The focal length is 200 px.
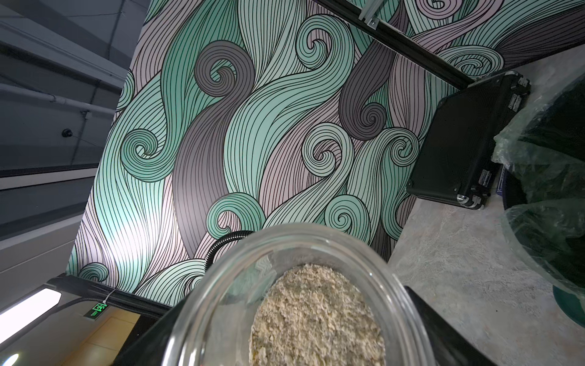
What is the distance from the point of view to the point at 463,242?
1.540 ft

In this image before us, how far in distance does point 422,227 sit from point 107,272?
983mm

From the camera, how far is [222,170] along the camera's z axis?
0.645m

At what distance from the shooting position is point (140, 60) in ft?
1.927

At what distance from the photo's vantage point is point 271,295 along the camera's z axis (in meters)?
0.084

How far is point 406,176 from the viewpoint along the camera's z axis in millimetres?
705

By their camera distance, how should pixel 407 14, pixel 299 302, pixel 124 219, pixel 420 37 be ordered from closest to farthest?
pixel 299 302 → pixel 407 14 → pixel 420 37 → pixel 124 219

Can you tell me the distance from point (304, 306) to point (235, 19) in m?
0.731

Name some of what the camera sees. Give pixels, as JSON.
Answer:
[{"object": "clear plastic liner", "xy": [538, 152]}]

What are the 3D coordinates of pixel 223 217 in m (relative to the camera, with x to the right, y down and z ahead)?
(-0.240, 0.111, 0.663)

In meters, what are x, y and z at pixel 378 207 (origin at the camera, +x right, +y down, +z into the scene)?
(0.278, 0.087, 0.709)

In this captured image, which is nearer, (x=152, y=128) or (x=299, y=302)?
(x=299, y=302)

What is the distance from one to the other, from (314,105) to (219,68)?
302 mm

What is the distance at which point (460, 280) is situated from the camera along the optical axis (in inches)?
17.51

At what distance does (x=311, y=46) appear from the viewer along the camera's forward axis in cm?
62.4

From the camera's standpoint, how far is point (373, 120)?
671mm

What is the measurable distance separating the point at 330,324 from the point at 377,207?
687mm

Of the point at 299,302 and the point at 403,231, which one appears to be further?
the point at 403,231
